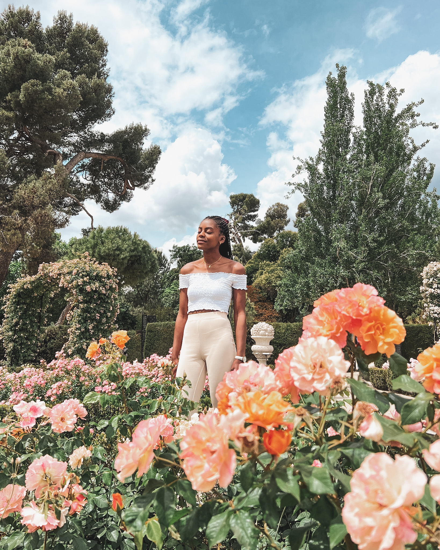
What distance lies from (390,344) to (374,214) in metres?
10.6

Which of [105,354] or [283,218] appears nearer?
[105,354]

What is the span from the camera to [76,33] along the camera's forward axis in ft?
45.4

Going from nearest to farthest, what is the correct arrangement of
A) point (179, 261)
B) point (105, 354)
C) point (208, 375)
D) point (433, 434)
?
point (433, 434), point (105, 354), point (208, 375), point (179, 261)

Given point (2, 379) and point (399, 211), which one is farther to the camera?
point (399, 211)

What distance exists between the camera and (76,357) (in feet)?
19.1

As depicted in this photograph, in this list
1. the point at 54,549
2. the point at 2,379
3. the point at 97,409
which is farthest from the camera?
the point at 2,379

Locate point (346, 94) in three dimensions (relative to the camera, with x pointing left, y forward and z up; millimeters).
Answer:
(-4105, 11078, 5880)

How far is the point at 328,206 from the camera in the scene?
1069cm

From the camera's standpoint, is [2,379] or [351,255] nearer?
[2,379]

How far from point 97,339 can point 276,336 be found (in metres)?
5.27

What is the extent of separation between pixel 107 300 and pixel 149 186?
9961mm

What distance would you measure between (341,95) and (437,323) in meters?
7.60

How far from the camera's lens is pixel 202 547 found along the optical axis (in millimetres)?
1028

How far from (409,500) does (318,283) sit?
9.90 m

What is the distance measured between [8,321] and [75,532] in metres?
8.25

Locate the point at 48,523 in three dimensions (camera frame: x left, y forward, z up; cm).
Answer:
(44, 88, -64)

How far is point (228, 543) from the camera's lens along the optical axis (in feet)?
3.87

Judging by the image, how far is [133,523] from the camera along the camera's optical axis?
2.01 feet

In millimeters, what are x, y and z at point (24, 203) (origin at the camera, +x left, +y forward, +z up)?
(6724, 11680, 2457)

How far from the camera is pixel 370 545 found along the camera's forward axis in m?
0.41

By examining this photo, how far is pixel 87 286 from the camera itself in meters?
7.52

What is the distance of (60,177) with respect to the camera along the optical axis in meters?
12.6
